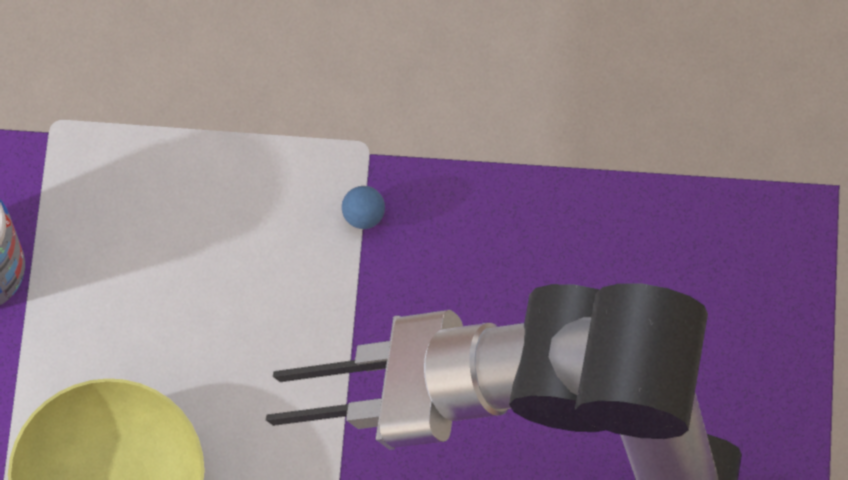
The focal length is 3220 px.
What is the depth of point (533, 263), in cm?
294.9
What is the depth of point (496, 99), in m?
3.96
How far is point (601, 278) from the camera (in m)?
2.94
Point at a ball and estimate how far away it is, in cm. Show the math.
Pixel: (363, 207)
Edges: (342, 207), (384, 207)
Apparent size = 384 - 342 = 42 px
True size ~ 3.8 cm
Distance = focal length * true size / apparent size = 3220 * 3.8 / 42 = 291.3 cm
